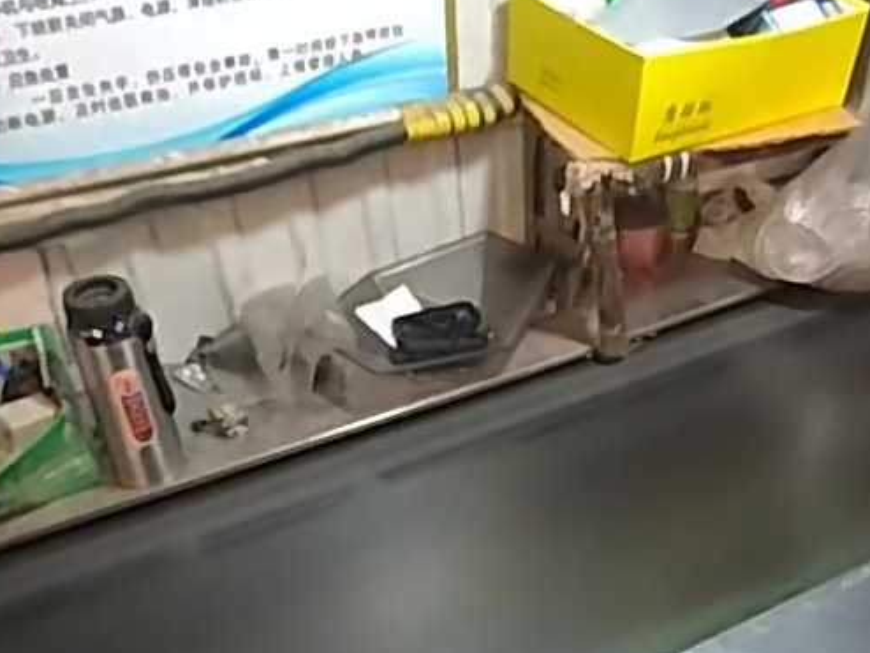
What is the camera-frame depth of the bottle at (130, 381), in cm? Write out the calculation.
Edges: (93, 275), (156, 488)
Real span across the view ≈ 24.2 cm
Apparent span = sqrt((156 - 93)^2 + (488 - 275)^2) = 222 px
Focal length ≈ 1040 px
Depth = focal length * real span / apparent span = 1040 * 24.2 / 222 = 113.4 cm
